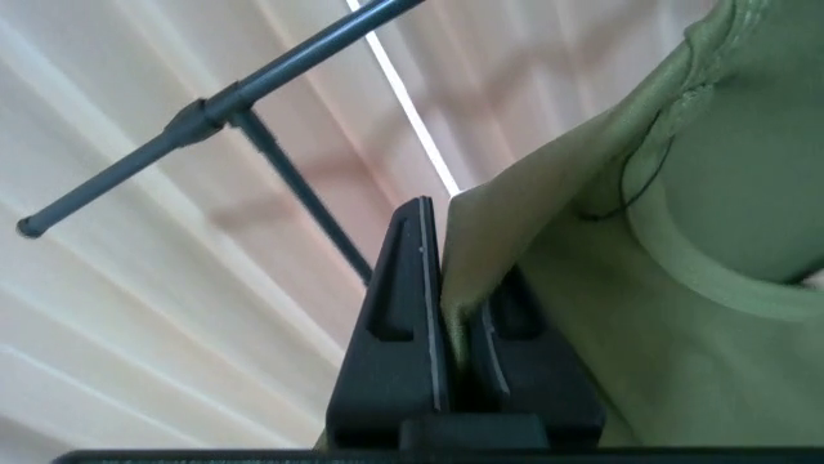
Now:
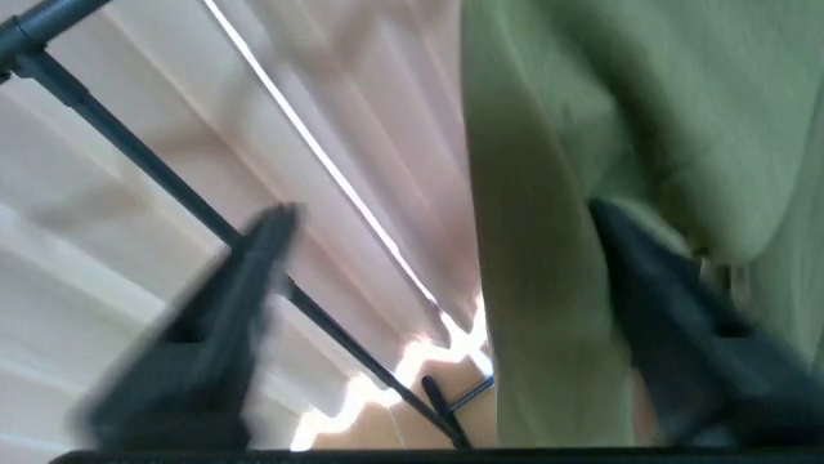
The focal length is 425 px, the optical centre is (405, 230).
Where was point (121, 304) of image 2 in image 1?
[261, 296]
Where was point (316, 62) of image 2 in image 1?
[464, 105]
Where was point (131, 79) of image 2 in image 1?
[303, 111]
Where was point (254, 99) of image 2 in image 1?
[401, 135]
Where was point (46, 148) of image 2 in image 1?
[231, 163]
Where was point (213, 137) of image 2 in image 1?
[360, 164]
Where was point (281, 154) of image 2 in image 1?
[417, 186]
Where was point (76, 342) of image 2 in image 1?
[223, 319]
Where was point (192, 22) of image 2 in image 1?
[361, 67]
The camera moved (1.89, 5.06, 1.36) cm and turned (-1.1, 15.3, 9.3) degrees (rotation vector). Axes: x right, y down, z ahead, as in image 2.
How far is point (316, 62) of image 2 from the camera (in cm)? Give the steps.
Same point in image 1: (464, 105)
Lens distortion: small
Corrected for the turn = (464, 105) rotated by (1.1, -15.3, -9.3) degrees = (328, 97)
Shift in y = 97 - 62 = 35 px
Pixels from centre = 97 - 230 = -133 px
Depth = (focal length × move down - pixels from centre × move ahead) / shift = (425 × 5.06 - (-133) × 1.36) / 35 = (2150.5 - (-180.88)) / 35 = 2331.38 / 35 = 66.6 cm
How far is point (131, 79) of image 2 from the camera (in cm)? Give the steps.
Same point in image 1: (303, 111)
Lens distortion: small
Corrected for the turn = (303, 111) rotated by (1.1, -15.3, -9.3) degrees = (149, 118)
Shift in y = 118 - 79 = 39 px
Pixels from centre = 118 - 230 = -112 px
Depth = (focal length × move down - pixels from centre × move ahead) / shift = (425 × 5.06 - (-112) × 1.36) / 39 = (2150.5 - (-152.32)) / 39 = 2302.82 / 39 = 59.0 cm
